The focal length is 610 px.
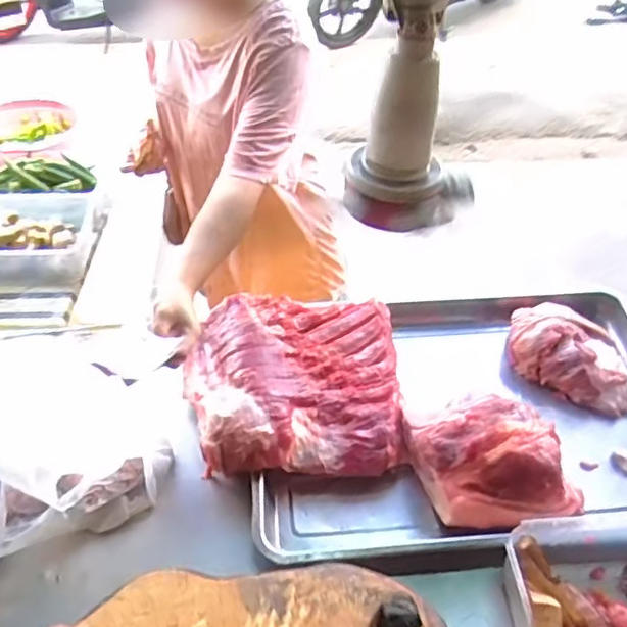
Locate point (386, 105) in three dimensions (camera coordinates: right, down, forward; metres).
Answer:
(0.055, -0.156, 0.457)

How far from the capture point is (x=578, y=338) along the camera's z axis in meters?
0.873

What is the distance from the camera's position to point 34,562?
2.290ft

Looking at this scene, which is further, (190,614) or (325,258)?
(325,258)

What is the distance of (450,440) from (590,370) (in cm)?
26.0

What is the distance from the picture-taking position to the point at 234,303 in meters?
0.878

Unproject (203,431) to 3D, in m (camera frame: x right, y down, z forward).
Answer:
(-0.133, 0.143, 0.742)

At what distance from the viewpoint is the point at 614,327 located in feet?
3.045

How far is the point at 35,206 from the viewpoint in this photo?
3.469 ft

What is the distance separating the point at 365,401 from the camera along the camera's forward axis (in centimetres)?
79.7

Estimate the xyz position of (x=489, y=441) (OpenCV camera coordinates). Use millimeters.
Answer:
(206, 150, 713)

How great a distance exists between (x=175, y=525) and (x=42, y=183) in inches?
27.31

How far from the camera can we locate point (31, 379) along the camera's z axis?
0.866 meters

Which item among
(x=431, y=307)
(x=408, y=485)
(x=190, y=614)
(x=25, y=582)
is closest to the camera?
(x=190, y=614)

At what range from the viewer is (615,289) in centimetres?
265.2

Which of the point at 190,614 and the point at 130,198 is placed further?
the point at 130,198

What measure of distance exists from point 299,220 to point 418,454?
516 mm

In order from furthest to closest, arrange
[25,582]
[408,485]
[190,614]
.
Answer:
[408,485]
[25,582]
[190,614]

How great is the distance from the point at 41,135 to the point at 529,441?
1.106 metres

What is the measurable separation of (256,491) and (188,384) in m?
0.184

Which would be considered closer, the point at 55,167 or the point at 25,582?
the point at 25,582

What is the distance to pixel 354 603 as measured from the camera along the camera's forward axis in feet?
1.925

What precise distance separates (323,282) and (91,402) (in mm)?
525
